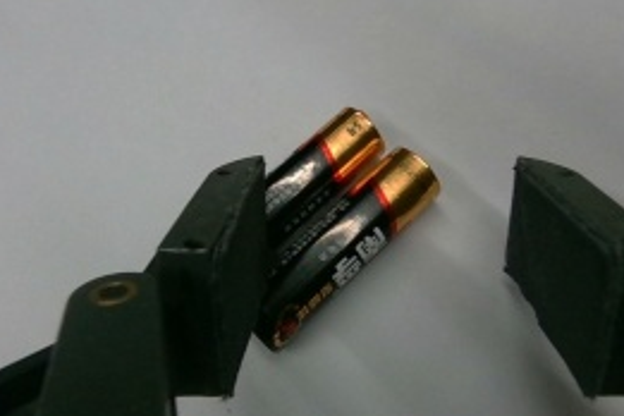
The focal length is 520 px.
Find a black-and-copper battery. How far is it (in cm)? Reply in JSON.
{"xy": [386, 199], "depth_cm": 10.8}
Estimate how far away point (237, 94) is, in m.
0.140
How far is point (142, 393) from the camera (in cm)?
4.8
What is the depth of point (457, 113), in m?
0.129
